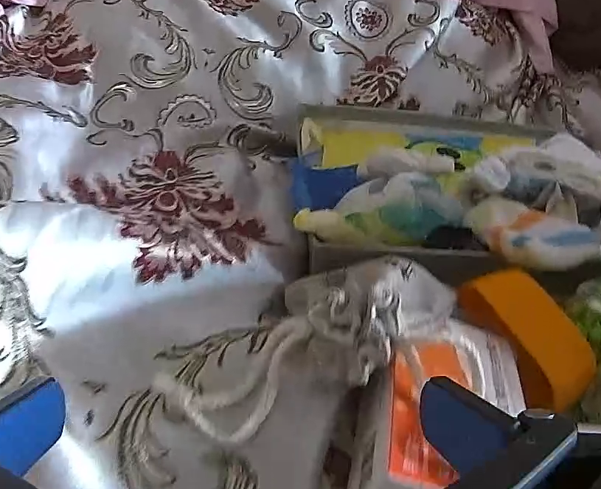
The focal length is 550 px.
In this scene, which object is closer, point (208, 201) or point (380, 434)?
point (380, 434)

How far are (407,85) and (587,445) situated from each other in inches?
23.33

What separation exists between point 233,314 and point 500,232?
0.600 ft

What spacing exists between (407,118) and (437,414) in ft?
1.596

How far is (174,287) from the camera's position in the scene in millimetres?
306

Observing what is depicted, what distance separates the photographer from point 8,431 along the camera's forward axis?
100mm

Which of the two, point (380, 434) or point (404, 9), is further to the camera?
point (404, 9)

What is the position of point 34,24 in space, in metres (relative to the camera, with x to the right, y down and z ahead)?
(-0.323, -0.276, 0.587)

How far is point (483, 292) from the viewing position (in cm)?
31.3

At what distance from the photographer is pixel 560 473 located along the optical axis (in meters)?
0.084

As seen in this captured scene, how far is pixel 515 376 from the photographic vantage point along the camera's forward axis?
0.273 metres

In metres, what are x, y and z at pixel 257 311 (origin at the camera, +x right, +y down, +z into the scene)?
(-0.025, 0.039, 0.319)

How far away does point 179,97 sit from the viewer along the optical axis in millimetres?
525

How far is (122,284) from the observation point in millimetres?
285

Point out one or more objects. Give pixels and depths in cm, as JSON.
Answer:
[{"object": "drawstring pouch", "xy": [375, 301], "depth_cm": 23.0}]

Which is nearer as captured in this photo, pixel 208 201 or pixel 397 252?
pixel 397 252

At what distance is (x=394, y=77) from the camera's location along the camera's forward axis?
603mm

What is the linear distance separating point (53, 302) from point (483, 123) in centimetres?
48.5
